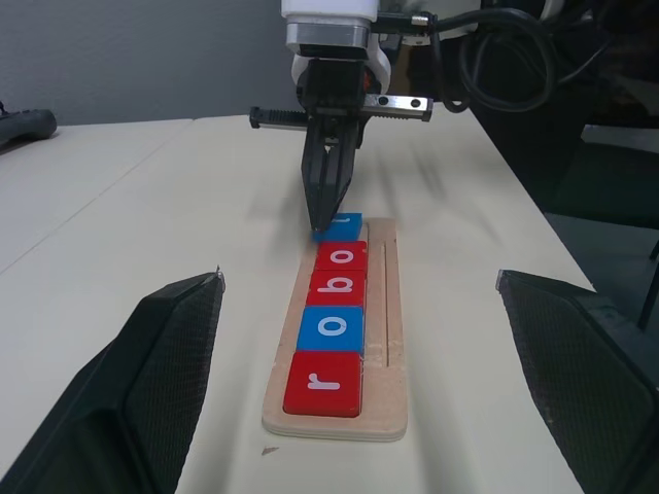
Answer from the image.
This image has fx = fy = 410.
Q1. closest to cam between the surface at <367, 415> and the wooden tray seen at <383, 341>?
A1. surface at <367, 415>

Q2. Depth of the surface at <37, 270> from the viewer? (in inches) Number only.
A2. 11.9

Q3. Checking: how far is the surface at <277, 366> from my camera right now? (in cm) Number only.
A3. 20.1

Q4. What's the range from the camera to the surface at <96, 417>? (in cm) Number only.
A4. 5.6

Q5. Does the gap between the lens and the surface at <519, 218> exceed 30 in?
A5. No.

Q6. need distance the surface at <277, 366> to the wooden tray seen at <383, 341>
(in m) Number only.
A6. 0.054

